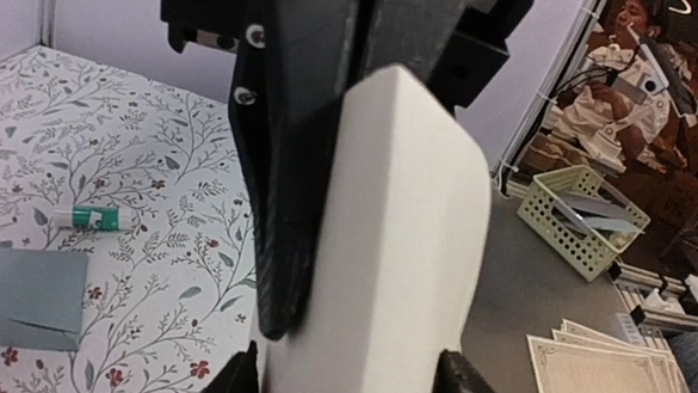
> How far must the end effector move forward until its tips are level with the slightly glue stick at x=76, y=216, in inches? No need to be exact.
9
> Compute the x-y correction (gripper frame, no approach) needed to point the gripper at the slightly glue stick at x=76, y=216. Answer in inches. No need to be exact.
11 to the left, 5 down
